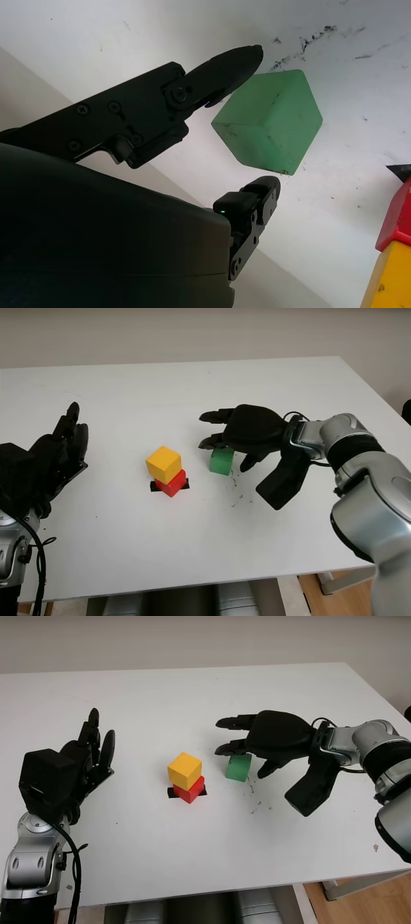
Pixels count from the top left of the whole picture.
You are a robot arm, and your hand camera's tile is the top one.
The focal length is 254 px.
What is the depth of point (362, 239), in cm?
30.3
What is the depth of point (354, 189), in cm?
22.6
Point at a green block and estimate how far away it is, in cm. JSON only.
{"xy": [270, 121], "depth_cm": 14.1}
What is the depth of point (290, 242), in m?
0.52
